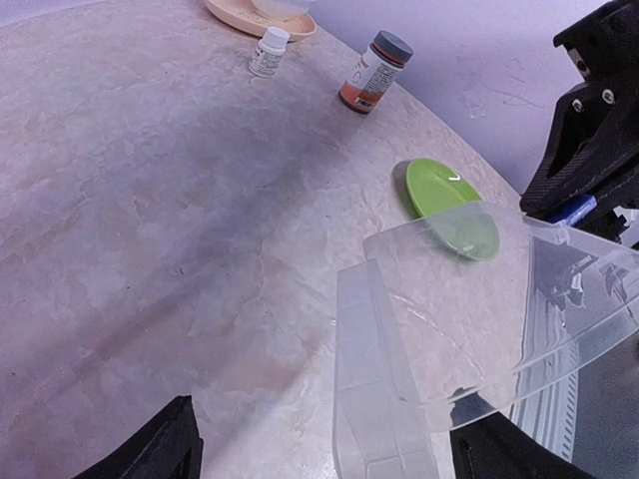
**Question:** After rotating the photo 90 degrees counterclockwise, is the lid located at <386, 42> lower or higher than the small white bottle located at <272, 47>?
**Answer:** higher

**Question:** To move the view from the lid over to the small white bottle located at <272, 47>, should the frame pan left or right?
**Answer:** left

